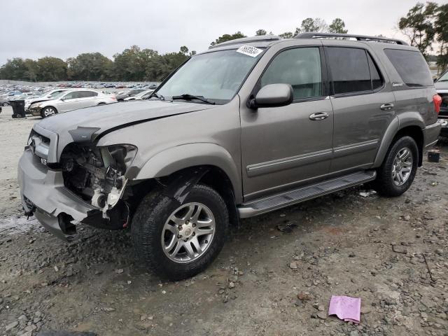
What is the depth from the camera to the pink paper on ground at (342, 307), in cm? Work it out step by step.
Edge pixels: (328, 306), (360, 311)
Actual size parallel to the image plane: about 23.0 cm
Size in pixels = sqrt((360 - 328)^2 + (311 - 306)^2) = 32 px
Focal length: about 340 px
Distance = focal length * actual size / size in pixels = 340 * 23.0 / 32 = 244.4 cm
